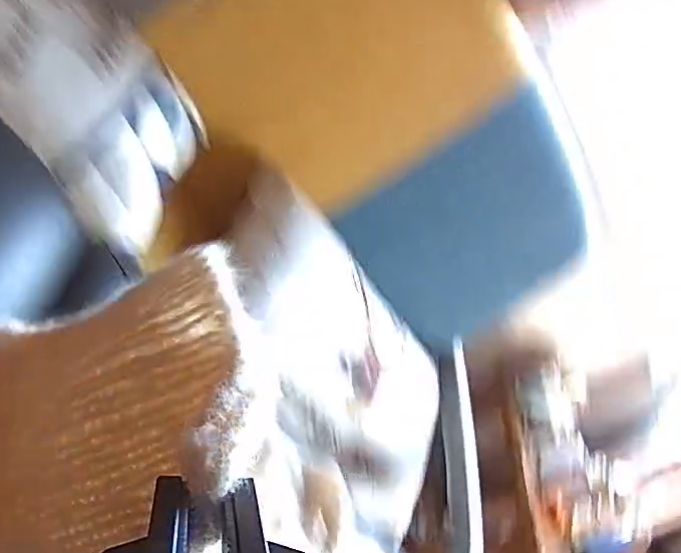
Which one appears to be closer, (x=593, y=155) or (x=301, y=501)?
(x=301, y=501)

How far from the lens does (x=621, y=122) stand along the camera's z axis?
4.020ft

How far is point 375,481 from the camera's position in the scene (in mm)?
863

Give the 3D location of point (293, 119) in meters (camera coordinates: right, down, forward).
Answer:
(-0.060, -0.216, 0.836)

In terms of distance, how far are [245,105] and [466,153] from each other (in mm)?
336

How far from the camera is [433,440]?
998 mm

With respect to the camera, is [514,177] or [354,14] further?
[514,177]

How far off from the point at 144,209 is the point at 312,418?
345mm

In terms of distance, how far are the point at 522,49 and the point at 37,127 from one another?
695 millimetres

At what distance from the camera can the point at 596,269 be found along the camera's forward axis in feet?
4.594

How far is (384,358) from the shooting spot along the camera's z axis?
0.872m

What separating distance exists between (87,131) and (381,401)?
0.534m

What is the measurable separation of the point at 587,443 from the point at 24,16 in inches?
69.48

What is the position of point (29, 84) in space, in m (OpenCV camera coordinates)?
(-0.271, -0.180, 0.487)

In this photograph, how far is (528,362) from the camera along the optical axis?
1.524 metres

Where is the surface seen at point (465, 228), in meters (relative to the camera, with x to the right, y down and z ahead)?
(0.203, -0.078, 0.975)

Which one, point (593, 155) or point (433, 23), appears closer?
point (433, 23)

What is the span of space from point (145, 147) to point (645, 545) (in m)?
2.269

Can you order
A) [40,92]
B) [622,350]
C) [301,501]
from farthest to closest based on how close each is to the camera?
[622,350] → [40,92] → [301,501]

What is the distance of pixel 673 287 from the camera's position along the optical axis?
4.863 feet

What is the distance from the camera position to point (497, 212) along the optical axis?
3.191 feet

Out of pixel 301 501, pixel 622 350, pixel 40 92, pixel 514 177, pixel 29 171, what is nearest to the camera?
pixel 29 171

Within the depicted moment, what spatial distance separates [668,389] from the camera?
5.591 feet
